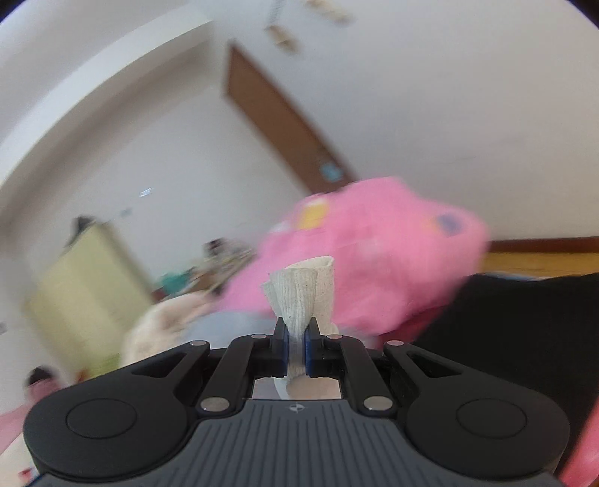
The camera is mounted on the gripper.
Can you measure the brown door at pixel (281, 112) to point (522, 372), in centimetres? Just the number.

199.4

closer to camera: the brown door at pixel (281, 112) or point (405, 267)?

point (405, 267)

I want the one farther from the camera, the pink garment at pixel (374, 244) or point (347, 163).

point (347, 163)

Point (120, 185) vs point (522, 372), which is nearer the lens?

point (522, 372)

